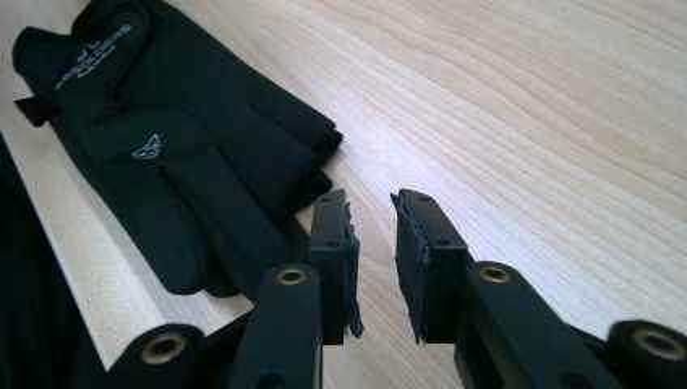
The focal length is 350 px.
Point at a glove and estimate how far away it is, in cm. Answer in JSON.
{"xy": [198, 149], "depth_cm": 16.6}
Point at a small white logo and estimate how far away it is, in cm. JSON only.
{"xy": [149, 151], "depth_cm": 16.7}
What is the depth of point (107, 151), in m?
0.170
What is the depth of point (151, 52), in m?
0.195
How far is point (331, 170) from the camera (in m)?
0.184
